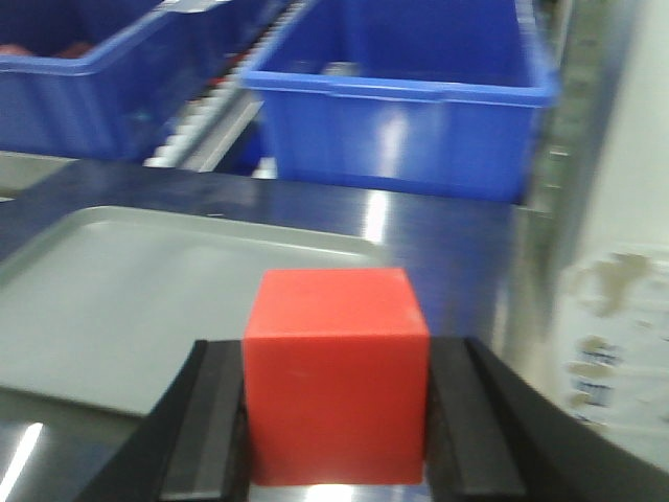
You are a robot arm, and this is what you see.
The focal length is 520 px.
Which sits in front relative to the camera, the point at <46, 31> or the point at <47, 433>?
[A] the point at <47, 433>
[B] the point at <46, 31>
[A] the point at <47, 433>
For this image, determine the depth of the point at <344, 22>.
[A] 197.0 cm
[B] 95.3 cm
[B] 95.3 cm
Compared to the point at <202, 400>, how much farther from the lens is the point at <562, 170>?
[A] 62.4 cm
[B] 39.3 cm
[A] 62.4 cm
